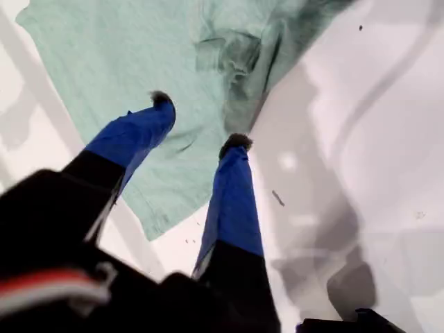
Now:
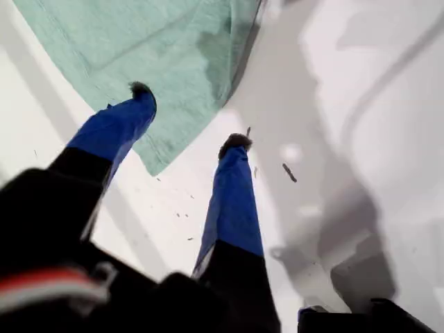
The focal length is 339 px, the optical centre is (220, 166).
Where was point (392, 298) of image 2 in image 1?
[373, 307]
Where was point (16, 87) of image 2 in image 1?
[50, 134]
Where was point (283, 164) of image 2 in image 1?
[273, 190]
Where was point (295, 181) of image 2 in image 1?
[284, 205]
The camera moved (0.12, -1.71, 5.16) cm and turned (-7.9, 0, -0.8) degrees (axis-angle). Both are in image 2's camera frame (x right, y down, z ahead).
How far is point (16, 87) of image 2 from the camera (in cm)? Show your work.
In image 1: (50, 134)
Lens distortion: small
Corrected for the turn = (50, 134) rotated by (7.9, 0, 0.8) degrees = (47, 83)
Parallax in x = 47 - 16 = 31 px
Pixels from centre = 47 - 220 = -173 px
Depth = (focal length × move right - pixels from centre × move ahead) / parallax = (339 × 0.12 - (-173) × 5.16) / 31 = (40.68 - (-892.68)) / 31 = 933.36 / 31 = 30.1 cm
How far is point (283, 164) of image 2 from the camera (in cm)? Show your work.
In image 1: (273, 190)
Lens distortion: small
Corrected for the turn = (273, 190) rotated by (7.9, 0, 0.8) degrees = (273, 144)
Parallax in y = 144 - 164 = -20 px
Pixels from centre = 144 - 166 = -22 px
Depth = (focal length × move down - pixels from centre × move ahead) / parallax = (339 × (-1.71) - (-22) × 5.16) / (-20) = (-579.69 - (-113.52)) / (-20) = -466.17 / (-20) = 23.3 cm
